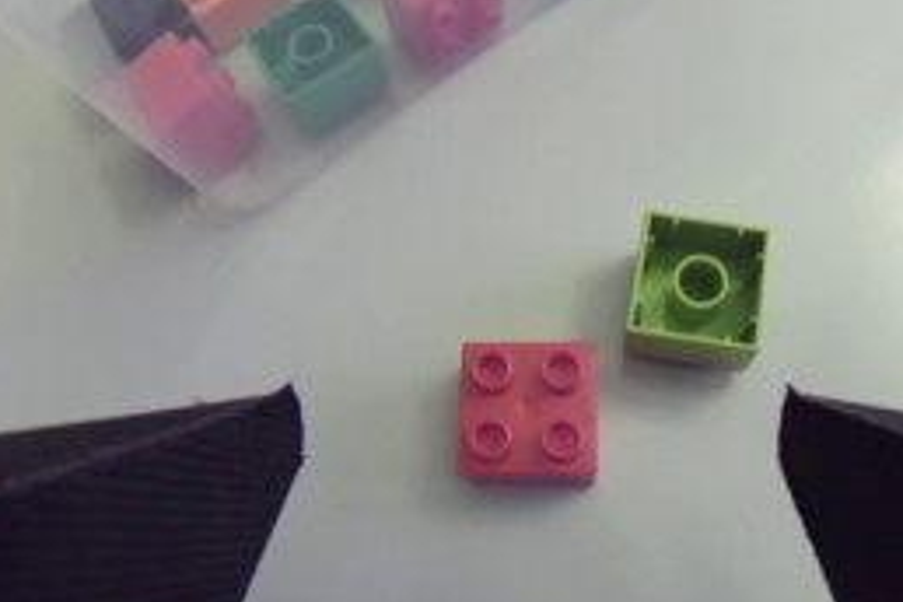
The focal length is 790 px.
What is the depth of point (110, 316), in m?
0.213
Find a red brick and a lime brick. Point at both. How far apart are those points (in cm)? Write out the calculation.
Red brick: pixel (533, 407), depth ≈ 17.7 cm
Lime brick: pixel (701, 292), depth ≈ 19.4 cm
Offset in the image plane ≈ 4.8 cm
Depth offset = 19.4 - 17.7 = 1.7 cm
Distance = sqrt(offset in the image plane^2 + depth offset^2) = sqrt(4.8^2 + 1.7^2) = 5.1 cm
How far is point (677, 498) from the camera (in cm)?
18.3
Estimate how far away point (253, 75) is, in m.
0.181
